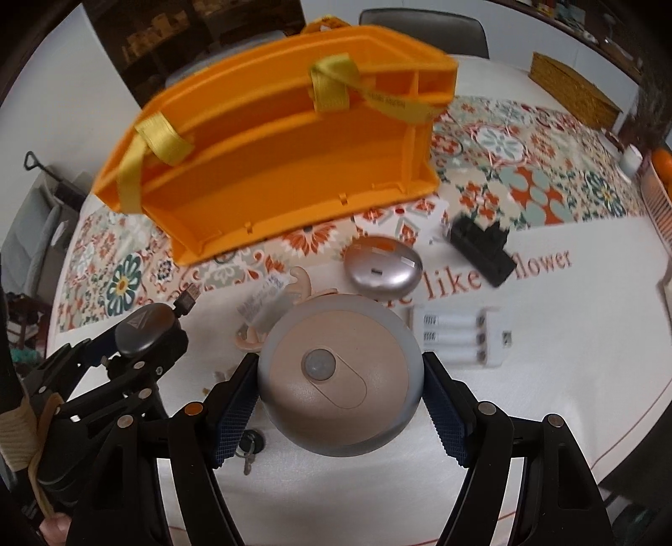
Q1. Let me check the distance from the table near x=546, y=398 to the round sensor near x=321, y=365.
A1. About 20.7 centimeters.

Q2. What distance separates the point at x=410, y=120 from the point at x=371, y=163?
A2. About 6.1 centimeters.

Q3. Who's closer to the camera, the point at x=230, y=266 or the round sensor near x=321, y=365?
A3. The round sensor near x=321, y=365.

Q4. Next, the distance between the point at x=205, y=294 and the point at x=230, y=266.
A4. About 3.9 centimeters.

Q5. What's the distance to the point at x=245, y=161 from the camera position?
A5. About 17.0 centimeters.

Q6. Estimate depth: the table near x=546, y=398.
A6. About 15.6 centimeters.

